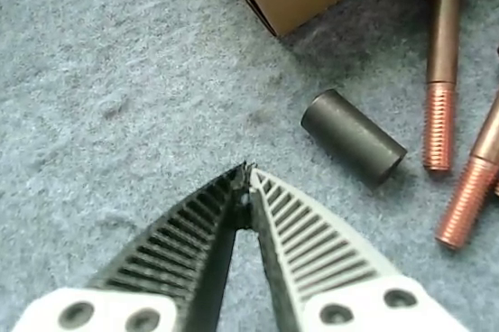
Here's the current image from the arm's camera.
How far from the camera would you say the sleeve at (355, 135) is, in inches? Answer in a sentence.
Looking through the camera, the sleeve at (355, 135) is about 5.3 in away.

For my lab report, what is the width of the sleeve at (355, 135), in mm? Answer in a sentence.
The sleeve at (355, 135) is roughly 17 mm across.

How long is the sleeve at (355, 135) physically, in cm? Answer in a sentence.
Based on the photo, the length of the sleeve at (355, 135) is estimated at 3.5 cm.

